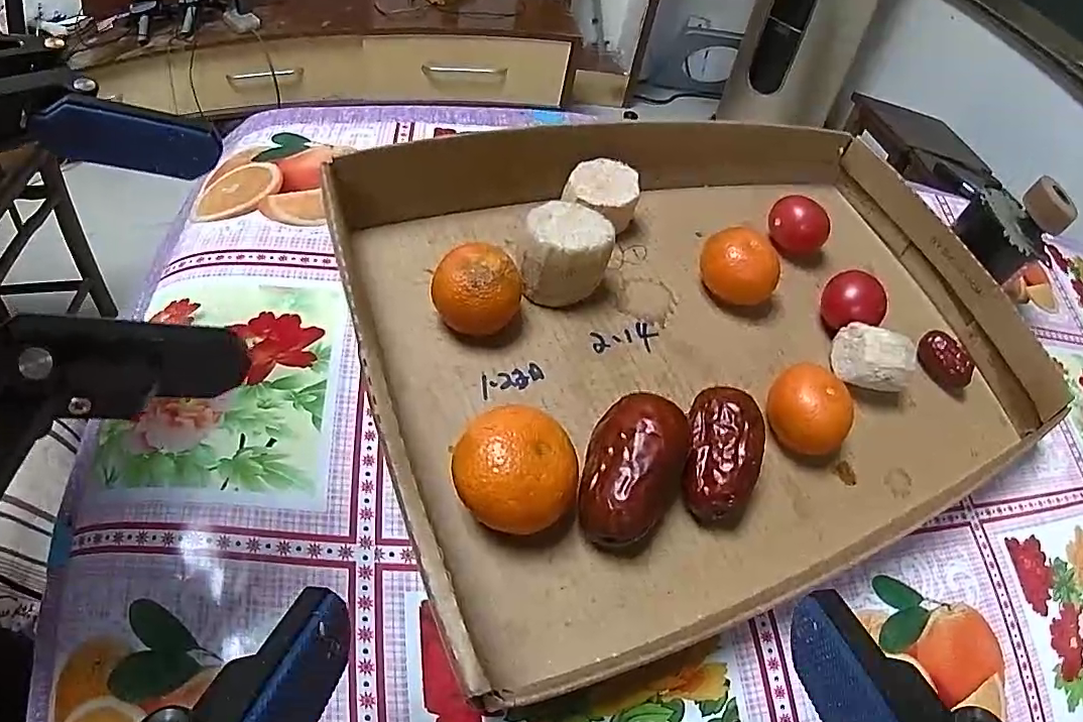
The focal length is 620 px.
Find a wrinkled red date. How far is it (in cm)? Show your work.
Position in the image: (727, 419)
Opposite edges: (719, 521), (730, 387)
Span in pixels = √((730 − 719)² + (521 − 387)²) = 134 px
Real span ≈ 4.4 cm
Depth = focal length × real span ÷ span in pixels = 620 × 4.4 ÷ 134 = 20.4 cm
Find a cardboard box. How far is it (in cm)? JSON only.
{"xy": [548, 615], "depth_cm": 17.4}
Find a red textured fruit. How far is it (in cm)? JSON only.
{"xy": [850, 296], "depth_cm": 24.7}
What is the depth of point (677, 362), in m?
0.233
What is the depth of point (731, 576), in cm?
19.1
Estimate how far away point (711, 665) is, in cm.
17.6
